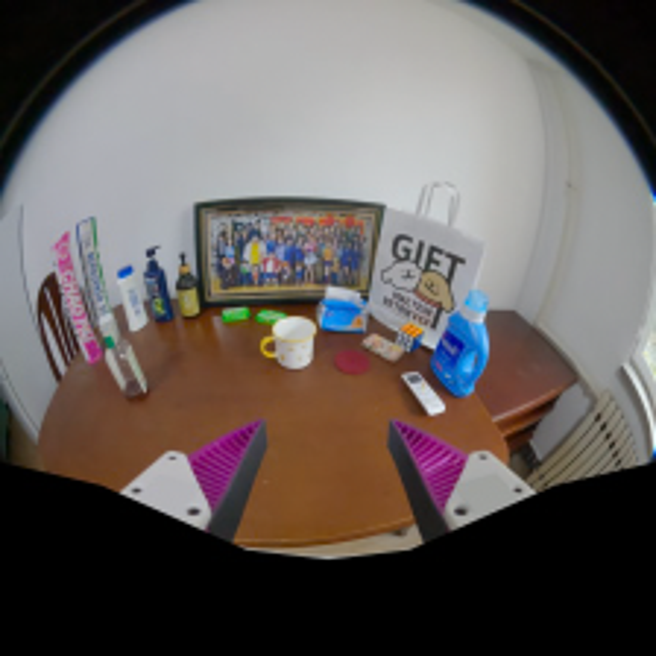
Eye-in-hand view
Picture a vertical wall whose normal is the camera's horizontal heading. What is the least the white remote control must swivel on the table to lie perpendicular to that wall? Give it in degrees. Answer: 23
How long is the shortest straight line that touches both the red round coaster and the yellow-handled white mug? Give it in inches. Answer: 2
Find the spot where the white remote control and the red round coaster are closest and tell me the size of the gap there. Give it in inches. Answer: 3
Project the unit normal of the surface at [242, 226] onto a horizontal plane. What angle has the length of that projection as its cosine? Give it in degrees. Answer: 12
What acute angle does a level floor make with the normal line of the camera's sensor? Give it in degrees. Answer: 34
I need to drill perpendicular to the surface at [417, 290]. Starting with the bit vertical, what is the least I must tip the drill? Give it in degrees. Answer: 88
